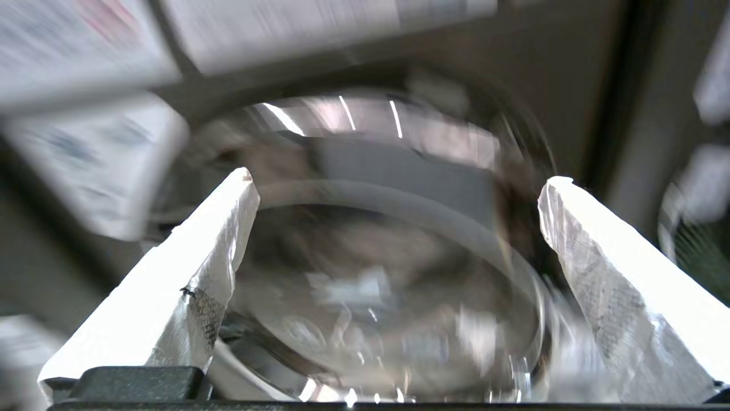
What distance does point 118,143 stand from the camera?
336 millimetres

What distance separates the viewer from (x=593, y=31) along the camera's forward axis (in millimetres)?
382

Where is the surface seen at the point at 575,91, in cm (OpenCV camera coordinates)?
(24.1, -13.4, 42.0)

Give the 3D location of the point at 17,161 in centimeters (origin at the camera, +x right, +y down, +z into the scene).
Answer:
(-29.7, -4.2, 32.1)

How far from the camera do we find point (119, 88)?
0.990ft

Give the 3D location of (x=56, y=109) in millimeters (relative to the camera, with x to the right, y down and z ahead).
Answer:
(-247, -81, 300)

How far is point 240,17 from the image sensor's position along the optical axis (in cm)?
28.7

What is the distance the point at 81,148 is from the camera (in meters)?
0.33

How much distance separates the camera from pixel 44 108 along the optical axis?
0.30 m

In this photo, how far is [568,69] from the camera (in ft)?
1.32

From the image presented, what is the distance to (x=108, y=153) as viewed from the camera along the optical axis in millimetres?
338

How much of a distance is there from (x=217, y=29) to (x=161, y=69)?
0.192 feet

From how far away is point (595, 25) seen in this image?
380 millimetres
